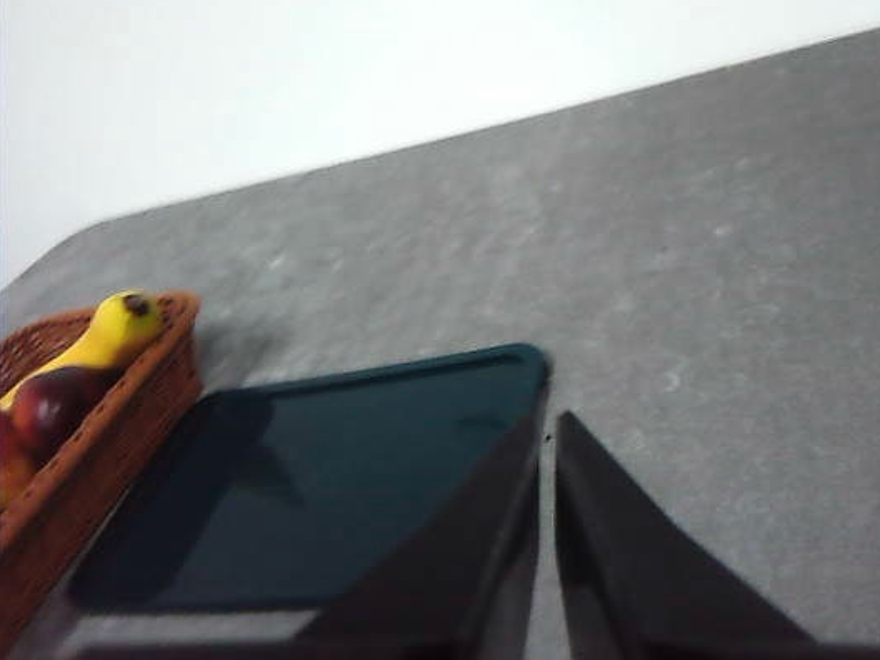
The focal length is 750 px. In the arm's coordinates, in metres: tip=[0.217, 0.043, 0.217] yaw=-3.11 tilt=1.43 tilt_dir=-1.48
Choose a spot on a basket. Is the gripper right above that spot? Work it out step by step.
Basket: at (69, 497)
Spot straight below the gripper: below the image
Gap right in the image: about -0.350 m
Gap up in the image: about 0.216 m
Image right, in the arm's axes = (cos(yaw), sin(yaw)) = (cos(-3.11), sin(-3.11)) = (-1.000, -0.032)
Image up, in the arm's axes = (-sin(yaw), cos(yaw)) = (0.032, -1.000)
Move = gap right * image right + gap up * image up = -0.350 * (-1.000, -0.032) + 0.216 * (0.032, -1.000) = (0.357, -0.205) m
Target = tip + move = (0.217, 0.043) + (0.357, -0.205) = (0.574, -0.162) m
Distance to move = sqrt(0.357^2 + (-0.205)^2) = 0.412 m
Lined up (within 0.02 m)? 0.412 >= 0.02, so no
